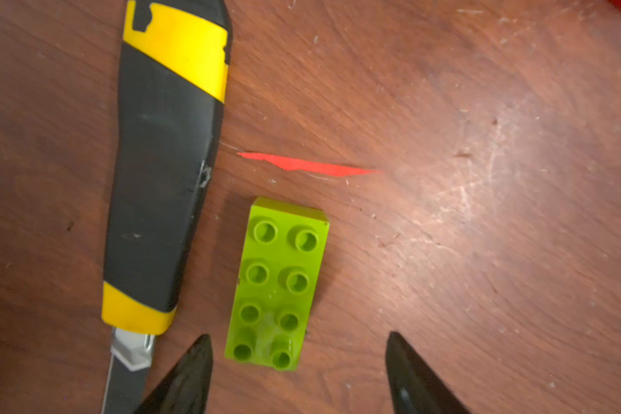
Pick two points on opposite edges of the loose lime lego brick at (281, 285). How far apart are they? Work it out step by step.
Actual size ≈ 3.1 cm
Edge pixels: (239, 277), (314, 292)
Size in pixels = √((314 − 239)² + (292 − 277)²) = 76 px
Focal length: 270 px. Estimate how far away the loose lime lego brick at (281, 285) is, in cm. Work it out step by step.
Distance = focal length × actual size ÷ size in pixels = 270 × 3.1 ÷ 76 = 11.0 cm
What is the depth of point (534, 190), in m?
0.125
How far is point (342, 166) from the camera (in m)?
0.122
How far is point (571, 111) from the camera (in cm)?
11.9
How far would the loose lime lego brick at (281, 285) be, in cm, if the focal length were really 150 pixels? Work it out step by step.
Distance = focal length × actual size ÷ size in pixels = 150 × 3.1 ÷ 76 = 6.1 cm
